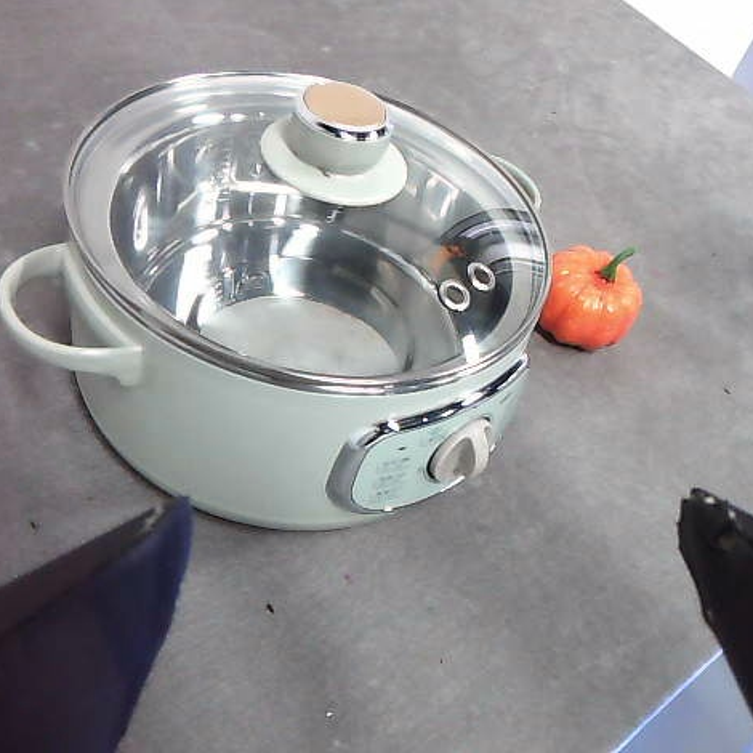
the knob at pixel x=462, y=455 depth along approach from the fingertips (centimetres)	20
estimated depth of the pot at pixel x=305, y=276 (centimetres)	49
left/right shift for the orange pumpkin (centimetres; positive means right)	11
the pot L/R of the jaws	left
the knob at pixel x=462, y=455 offset left or right of the jaws (centimetres; use signs: + is right)	1
